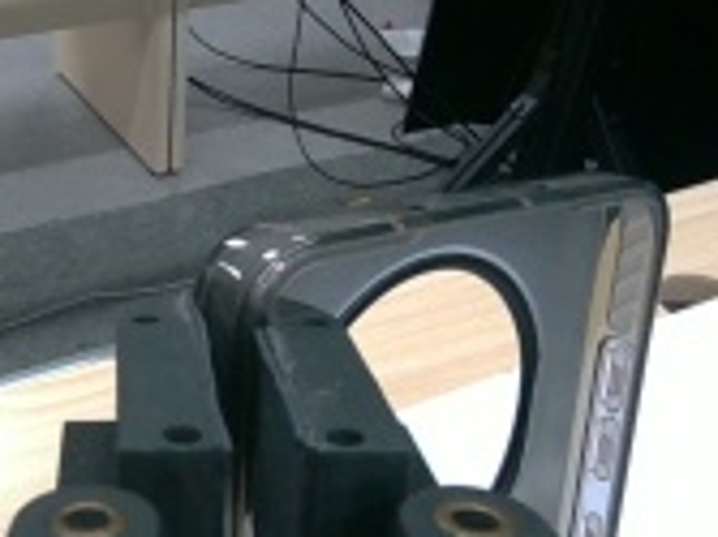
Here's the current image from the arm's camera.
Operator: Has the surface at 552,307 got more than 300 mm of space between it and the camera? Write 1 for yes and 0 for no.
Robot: 0
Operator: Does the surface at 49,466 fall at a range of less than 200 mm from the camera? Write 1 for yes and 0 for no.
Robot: 0
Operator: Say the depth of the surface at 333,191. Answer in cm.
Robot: 184.5 cm.
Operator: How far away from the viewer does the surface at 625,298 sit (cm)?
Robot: 17.5 cm.
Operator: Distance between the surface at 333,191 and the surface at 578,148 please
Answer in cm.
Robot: 46.9 cm.
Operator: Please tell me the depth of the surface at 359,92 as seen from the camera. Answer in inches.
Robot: 86.8 in.
